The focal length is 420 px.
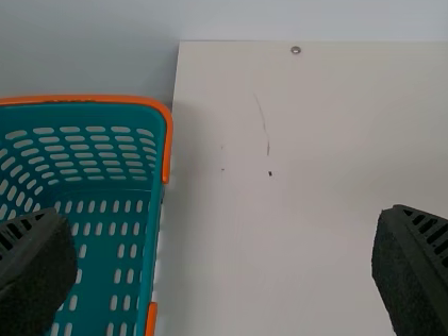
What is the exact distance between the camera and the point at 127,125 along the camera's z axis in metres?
0.520

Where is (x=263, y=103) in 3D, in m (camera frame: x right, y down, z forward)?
(0.053, -0.085, 0.553)

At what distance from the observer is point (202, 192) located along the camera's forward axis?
49.3 centimetres

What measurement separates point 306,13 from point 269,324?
0.409m

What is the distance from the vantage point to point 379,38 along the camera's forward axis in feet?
1.961

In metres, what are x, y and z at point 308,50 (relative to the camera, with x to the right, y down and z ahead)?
(0.123, -0.169, 0.596)

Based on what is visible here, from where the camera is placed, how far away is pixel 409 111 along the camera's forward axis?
0.535m

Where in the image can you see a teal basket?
(131, 242)

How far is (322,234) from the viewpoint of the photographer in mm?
458

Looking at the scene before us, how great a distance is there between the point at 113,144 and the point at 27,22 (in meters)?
0.232

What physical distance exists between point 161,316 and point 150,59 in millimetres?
402

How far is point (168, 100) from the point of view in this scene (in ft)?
2.441

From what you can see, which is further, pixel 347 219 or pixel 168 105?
pixel 168 105

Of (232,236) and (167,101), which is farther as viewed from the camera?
(167,101)

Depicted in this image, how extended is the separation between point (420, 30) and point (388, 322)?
0.413 meters

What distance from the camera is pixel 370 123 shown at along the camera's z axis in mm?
528

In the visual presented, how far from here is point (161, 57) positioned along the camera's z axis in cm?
65.7
